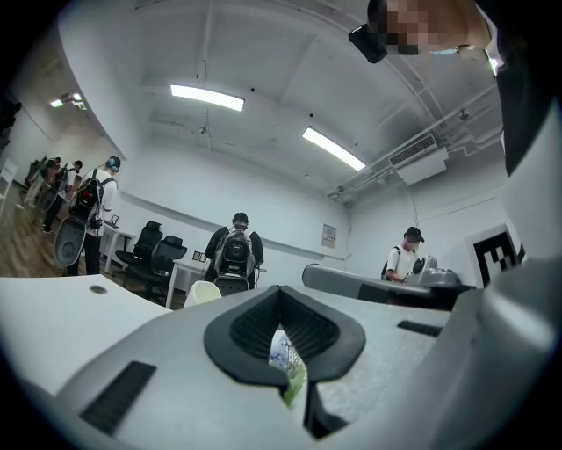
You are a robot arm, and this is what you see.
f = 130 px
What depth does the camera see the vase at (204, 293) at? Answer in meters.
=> 0.184 m.
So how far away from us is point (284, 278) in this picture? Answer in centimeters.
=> 266.3 cm.
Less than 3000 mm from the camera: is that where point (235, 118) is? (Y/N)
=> Y.
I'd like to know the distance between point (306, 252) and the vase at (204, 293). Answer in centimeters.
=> 291.6 cm.
